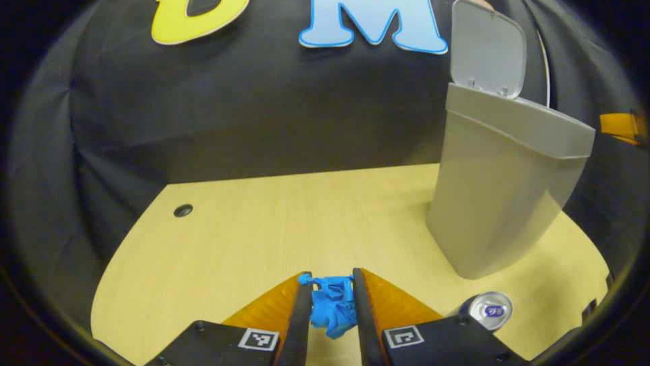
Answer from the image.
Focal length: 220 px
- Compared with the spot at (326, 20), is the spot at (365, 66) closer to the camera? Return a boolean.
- False
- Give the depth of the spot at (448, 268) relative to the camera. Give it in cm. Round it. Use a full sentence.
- The spot at (448, 268) has a depth from the camera of 32 cm.
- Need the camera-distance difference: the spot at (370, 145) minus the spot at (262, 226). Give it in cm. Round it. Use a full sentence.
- The distance from the camera to the spot at (370, 145) exceeds that to the spot at (262, 226) by 13 cm.
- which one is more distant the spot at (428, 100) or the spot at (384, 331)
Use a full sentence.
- Between the spot at (428, 100) and the spot at (384, 331), the one lying at greater depth is the spot at (428, 100).
